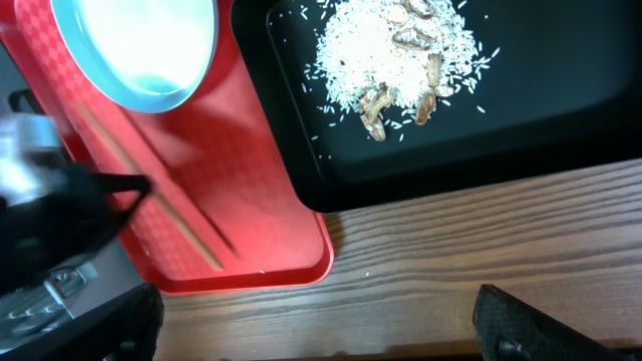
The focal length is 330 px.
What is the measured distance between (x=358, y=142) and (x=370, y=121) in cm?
2.4

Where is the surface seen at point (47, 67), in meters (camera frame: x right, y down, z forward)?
(-0.314, -0.131, 0.375)

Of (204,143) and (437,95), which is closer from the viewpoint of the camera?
(437,95)

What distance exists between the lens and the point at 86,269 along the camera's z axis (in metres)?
0.409

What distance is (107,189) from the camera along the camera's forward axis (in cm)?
30.2

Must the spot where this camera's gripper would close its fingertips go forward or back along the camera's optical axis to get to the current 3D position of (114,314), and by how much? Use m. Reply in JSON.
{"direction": "back", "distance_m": 0.022}

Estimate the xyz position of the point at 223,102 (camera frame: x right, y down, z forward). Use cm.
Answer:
(-9.2, -7.5, 31.7)

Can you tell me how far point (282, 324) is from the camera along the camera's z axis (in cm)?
41.2

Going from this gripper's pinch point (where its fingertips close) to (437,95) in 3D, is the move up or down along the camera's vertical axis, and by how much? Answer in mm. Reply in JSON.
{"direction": "up", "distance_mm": 100}

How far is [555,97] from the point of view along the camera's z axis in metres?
0.228

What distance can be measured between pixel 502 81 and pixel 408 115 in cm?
6.9

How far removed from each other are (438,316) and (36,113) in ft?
1.730

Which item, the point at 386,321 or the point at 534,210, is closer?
the point at 534,210

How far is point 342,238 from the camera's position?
1.094ft

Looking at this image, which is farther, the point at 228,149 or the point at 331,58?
the point at 228,149

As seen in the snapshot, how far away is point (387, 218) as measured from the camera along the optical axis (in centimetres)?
30.9

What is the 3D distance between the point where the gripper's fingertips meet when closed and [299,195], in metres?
0.191

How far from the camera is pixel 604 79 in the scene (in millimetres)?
216

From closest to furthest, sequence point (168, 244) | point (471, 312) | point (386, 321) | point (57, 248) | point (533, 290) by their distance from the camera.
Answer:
point (57, 248) < point (533, 290) < point (471, 312) < point (386, 321) < point (168, 244)

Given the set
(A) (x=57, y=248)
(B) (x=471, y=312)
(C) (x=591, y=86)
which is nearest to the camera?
(C) (x=591, y=86)

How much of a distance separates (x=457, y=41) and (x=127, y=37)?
1.000 feet

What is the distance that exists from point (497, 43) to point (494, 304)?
0.207m

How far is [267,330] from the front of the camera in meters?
0.426

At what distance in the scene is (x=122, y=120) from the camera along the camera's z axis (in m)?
0.368

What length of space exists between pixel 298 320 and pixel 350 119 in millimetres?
260

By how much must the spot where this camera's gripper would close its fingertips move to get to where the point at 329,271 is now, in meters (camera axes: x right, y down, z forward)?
(0.012, 0.059, 0.239)

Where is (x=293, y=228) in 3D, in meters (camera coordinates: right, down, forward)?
(-0.026, 0.051, 0.347)
